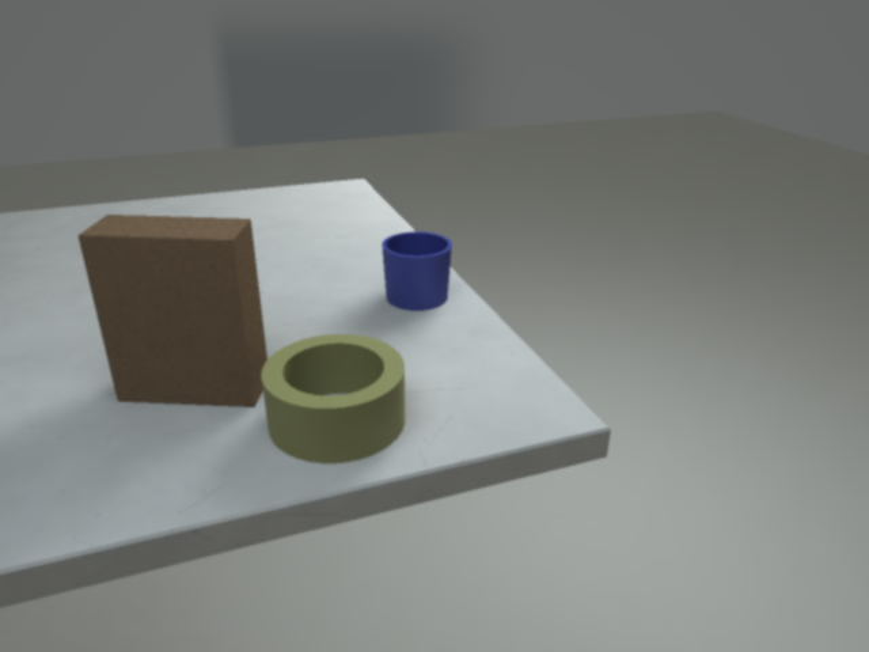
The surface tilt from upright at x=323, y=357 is 0°.
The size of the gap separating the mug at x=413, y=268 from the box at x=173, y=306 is 16.9 cm.
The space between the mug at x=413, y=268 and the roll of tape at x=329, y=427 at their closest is 14.2 cm.
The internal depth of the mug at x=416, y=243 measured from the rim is 5.8 cm.
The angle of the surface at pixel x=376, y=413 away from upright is 0°.
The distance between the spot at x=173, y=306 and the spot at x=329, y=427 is 15.3 cm.
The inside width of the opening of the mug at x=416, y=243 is 6.4 cm.
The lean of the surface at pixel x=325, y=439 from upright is 0°.
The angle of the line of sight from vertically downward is 62°.
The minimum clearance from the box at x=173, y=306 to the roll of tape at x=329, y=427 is 1.7 cm.
